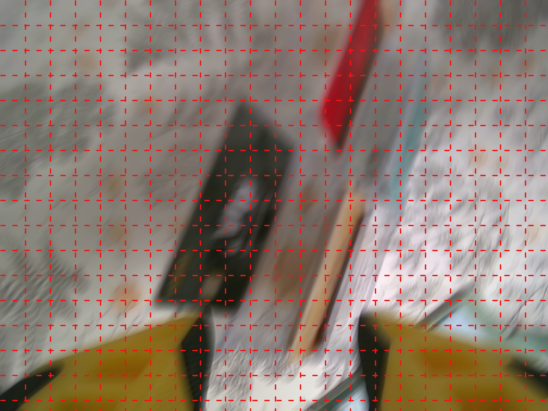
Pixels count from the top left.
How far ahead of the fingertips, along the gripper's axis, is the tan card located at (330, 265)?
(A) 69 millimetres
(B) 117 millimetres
(A) 69 millimetres
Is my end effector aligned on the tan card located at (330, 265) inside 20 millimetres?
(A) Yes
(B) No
(B) No
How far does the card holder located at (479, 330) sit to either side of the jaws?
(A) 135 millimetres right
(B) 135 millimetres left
(A) 135 millimetres right
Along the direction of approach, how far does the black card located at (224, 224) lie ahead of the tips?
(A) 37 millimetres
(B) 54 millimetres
(B) 54 millimetres
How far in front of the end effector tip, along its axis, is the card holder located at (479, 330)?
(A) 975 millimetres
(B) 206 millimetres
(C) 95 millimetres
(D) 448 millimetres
(C) 95 millimetres
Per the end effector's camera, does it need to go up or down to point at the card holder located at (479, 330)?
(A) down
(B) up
(A) down
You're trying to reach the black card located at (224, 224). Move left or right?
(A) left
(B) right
(A) left
